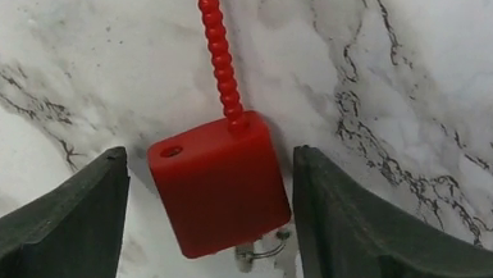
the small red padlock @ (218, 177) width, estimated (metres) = 0.032
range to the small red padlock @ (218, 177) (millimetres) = 133
